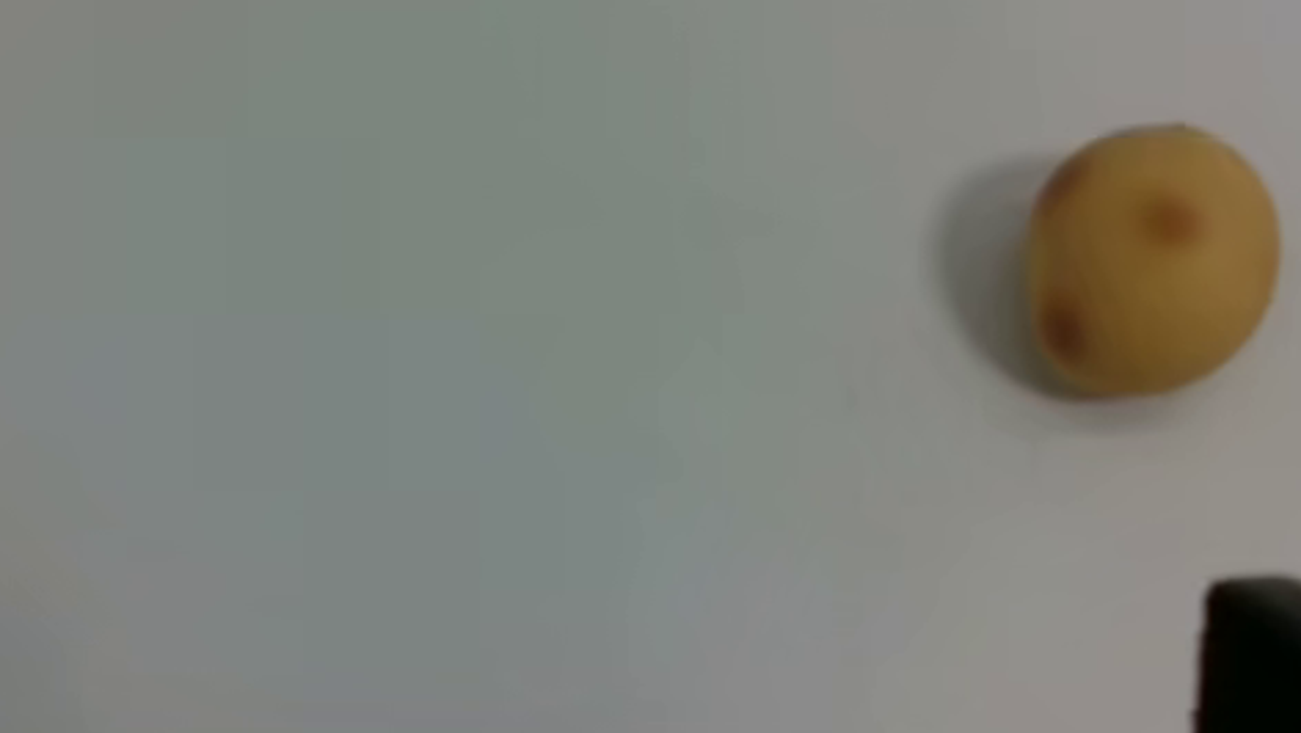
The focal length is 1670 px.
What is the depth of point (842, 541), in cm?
42.4
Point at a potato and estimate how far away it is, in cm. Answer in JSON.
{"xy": [1148, 263], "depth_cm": 39.8}
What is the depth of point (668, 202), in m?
0.480
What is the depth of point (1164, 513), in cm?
41.9
